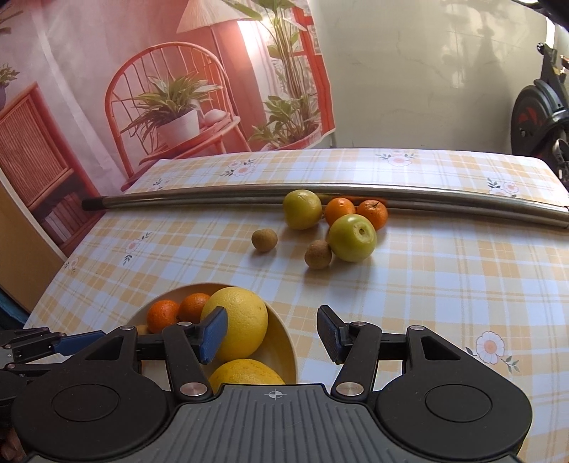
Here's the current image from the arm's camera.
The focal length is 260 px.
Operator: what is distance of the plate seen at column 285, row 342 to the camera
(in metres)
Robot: 0.199 m
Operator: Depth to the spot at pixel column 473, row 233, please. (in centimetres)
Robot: 23.9 cm
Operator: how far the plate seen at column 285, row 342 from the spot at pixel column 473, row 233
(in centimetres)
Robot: 24.0 cm
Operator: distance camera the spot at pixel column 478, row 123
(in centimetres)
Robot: 95.5 cm
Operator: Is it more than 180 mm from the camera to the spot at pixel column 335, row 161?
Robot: yes
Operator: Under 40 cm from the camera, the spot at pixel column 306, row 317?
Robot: yes
